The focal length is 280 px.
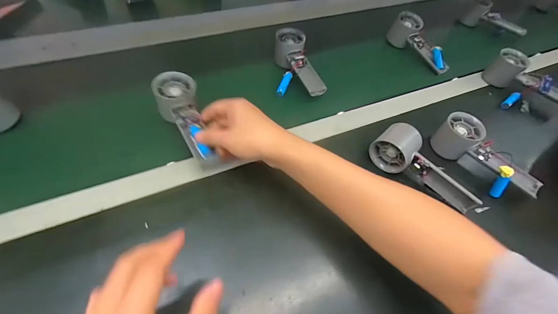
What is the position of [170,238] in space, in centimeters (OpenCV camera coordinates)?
(-9.0, 6.8, 23.3)

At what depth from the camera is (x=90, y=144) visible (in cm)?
62.8

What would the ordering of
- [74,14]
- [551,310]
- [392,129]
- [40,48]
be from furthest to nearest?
[74,14], [40,48], [392,129], [551,310]

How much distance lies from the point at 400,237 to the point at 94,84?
2.206ft

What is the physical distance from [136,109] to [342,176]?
62.0 cm

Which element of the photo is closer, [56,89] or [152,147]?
[56,89]

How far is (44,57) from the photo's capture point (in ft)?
1.602

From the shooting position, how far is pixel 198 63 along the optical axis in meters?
0.804

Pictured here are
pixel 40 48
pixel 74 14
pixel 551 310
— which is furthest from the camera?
pixel 74 14

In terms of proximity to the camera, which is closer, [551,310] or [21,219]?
[551,310]

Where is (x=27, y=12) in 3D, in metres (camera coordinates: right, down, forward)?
(-0.533, -0.307, 0.592)

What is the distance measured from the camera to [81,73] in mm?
588

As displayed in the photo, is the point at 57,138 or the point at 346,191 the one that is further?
the point at 57,138

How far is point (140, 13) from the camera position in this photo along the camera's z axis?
2.192ft

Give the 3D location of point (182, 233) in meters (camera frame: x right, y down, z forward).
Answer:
(-0.083, 0.066, 0.239)

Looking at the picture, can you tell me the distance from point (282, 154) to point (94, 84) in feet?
1.749

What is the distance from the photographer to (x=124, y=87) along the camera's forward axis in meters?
0.682

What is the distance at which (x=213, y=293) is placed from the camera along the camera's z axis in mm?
219

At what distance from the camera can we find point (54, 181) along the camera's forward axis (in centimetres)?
55.9

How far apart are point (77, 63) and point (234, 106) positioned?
43.3 centimetres

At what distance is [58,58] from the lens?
0.505 m

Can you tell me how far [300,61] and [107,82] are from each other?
0.453 meters

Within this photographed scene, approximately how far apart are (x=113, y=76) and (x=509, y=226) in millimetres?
824
